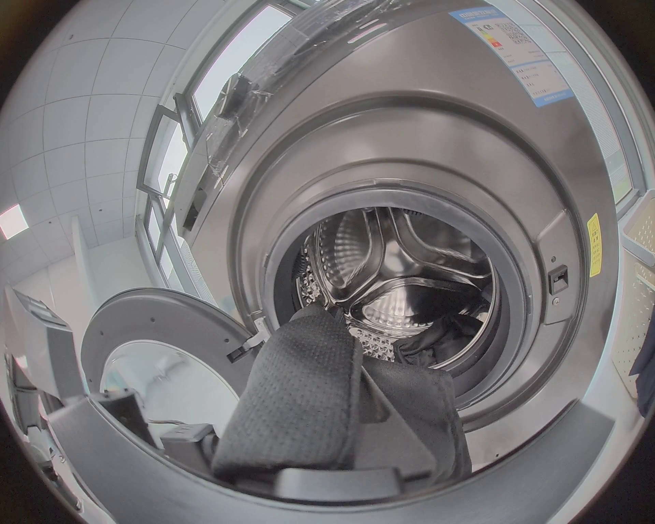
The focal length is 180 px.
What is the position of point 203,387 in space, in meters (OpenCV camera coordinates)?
(-0.197, 0.199, 0.208)

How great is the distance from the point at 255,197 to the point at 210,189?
0.289 feet

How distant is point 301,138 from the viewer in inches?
5.80

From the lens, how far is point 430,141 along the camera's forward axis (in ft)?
0.349

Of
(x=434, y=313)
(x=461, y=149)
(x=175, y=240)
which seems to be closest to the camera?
(x=461, y=149)

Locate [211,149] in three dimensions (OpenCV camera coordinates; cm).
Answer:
(-15.4, -14.9, 18.5)

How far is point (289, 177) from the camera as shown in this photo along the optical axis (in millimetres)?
171

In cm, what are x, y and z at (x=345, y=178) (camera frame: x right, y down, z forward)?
(1.6, -7.3, 14.6)

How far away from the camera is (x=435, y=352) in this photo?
30.5 cm

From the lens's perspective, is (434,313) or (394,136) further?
(434,313)

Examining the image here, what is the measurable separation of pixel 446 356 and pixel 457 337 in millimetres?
45

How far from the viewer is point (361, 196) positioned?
0.139 meters

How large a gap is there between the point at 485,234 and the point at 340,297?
18.41 inches

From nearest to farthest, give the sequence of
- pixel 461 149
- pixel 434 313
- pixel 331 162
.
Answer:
pixel 461 149 → pixel 331 162 → pixel 434 313

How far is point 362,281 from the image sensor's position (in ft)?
1.596

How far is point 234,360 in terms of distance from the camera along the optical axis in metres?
0.234

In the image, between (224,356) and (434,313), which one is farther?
(434,313)

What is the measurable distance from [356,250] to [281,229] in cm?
31.4

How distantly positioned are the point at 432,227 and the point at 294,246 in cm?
33.2

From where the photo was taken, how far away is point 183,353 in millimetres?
208

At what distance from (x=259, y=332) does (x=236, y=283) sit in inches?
3.60

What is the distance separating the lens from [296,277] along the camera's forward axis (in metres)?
0.279
